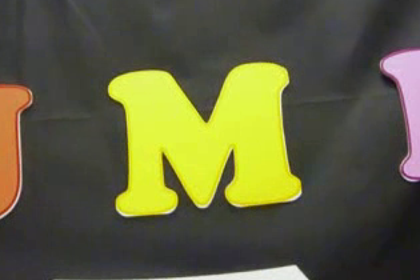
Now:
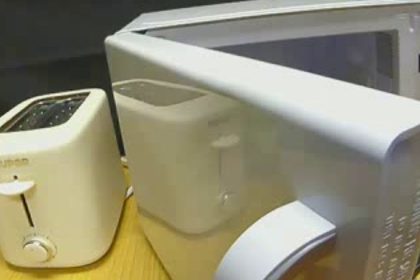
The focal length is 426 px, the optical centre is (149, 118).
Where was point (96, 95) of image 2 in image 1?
out of view
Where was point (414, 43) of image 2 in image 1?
out of view
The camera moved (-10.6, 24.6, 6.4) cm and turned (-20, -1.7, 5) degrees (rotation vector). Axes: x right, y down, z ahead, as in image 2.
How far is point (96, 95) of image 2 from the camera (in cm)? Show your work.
Same point in image 1: out of view, so can't triangulate
Depth ≈ 49.8 cm
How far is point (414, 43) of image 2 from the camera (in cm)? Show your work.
Same point in image 1: out of view, so can't triangulate
Depth ≈ 36.1 cm
